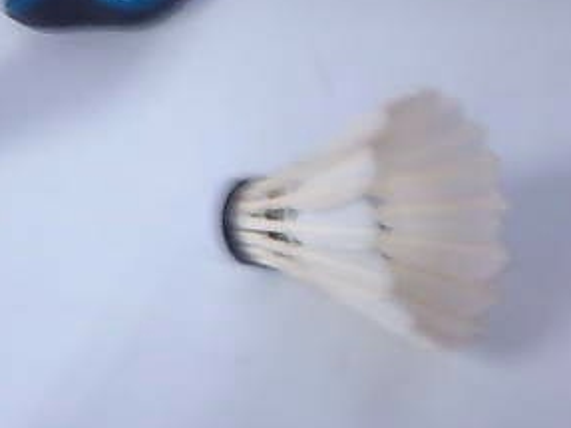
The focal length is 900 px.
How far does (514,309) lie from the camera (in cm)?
24.8

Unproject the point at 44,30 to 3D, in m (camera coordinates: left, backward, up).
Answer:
(0.112, -0.407, 0.085)

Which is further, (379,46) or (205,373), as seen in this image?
(379,46)

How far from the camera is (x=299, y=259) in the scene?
0.809 ft

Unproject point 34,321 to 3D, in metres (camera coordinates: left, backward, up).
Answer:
(0.081, -0.290, -0.035)

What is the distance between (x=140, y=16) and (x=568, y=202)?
7.84 inches

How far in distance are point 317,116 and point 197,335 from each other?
9.3cm

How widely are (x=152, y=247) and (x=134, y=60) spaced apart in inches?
4.22

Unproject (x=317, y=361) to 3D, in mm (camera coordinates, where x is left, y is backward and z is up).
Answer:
(-8, -253, -40)

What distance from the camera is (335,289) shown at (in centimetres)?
24.0

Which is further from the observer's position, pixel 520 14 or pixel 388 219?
pixel 520 14

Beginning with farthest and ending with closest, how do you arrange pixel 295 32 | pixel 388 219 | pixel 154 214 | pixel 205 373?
pixel 295 32, pixel 154 214, pixel 205 373, pixel 388 219

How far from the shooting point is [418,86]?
315 millimetres

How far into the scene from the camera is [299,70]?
33.8 cm

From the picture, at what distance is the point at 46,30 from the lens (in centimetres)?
40.7

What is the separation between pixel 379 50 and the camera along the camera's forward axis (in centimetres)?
33.2

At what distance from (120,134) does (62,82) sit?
0.054m

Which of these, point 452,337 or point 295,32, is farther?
point 295,32

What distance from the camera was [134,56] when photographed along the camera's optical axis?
37.3 cm

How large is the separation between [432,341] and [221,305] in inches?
2.57

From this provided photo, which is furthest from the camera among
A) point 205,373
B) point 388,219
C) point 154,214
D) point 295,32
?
point 295,32

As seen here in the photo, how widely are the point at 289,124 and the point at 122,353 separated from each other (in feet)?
0.330

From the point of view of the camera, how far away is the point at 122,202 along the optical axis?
31.6 cm
